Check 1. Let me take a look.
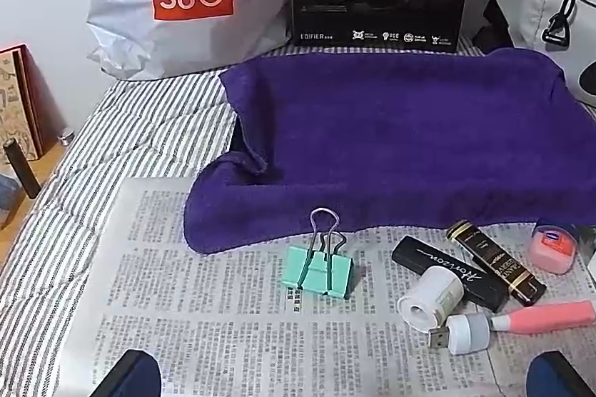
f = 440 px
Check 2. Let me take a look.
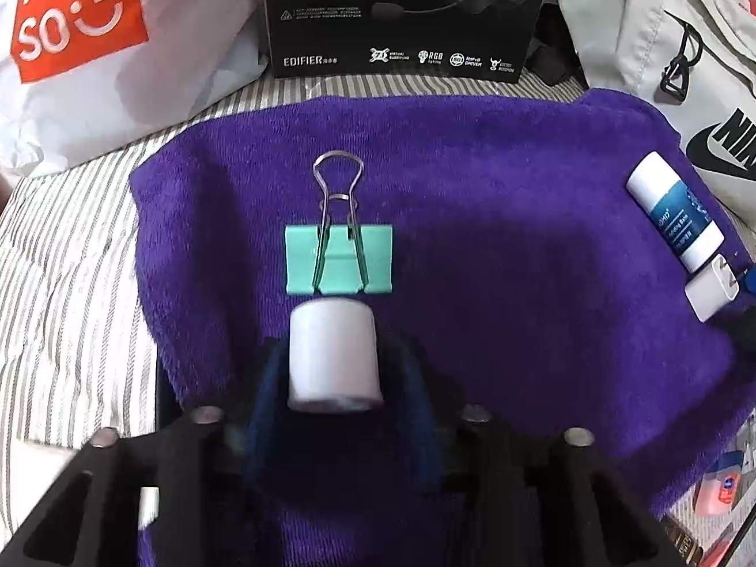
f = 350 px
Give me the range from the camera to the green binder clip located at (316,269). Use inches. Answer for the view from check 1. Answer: 10.9
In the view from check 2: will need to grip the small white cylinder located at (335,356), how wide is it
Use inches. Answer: 1.0
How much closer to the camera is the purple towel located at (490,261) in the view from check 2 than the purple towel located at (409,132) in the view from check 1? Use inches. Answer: 9.6
